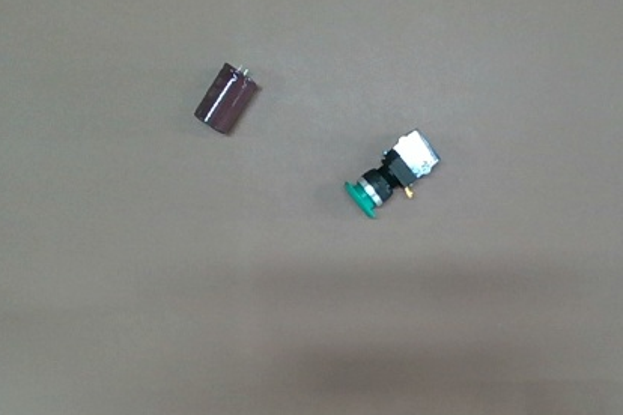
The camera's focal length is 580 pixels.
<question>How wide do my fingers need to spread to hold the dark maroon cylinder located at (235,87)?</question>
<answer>The true width of the dark maroon cylinder located at (235,87) is 3.1 cm.</answer>
